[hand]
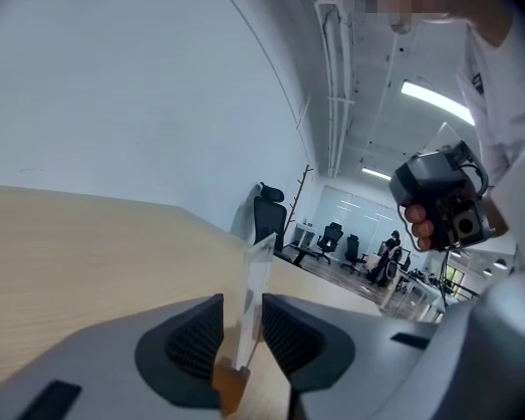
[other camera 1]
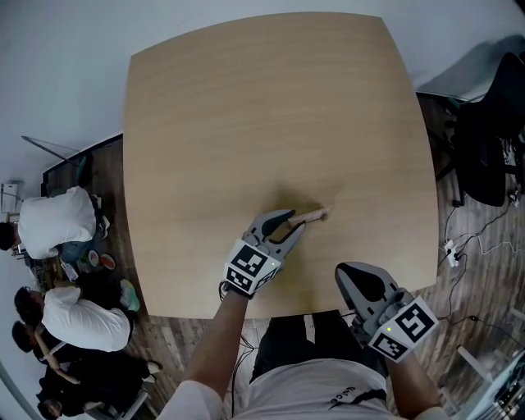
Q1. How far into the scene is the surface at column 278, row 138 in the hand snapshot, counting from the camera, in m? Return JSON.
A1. {"answer_m": 1.7}

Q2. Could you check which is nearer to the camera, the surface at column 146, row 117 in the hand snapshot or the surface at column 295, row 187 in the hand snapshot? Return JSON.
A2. {"answer": "surface at column 146, row 117 in the hand snapshot"}

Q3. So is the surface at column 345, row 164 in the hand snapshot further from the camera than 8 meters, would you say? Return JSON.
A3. {"answer": false}

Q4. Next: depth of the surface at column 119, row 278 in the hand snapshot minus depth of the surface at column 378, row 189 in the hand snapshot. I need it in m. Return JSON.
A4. {"answer_m": -4.4}

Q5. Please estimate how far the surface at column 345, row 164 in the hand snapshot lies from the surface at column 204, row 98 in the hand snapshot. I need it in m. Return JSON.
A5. {"answer_m": 5.2}

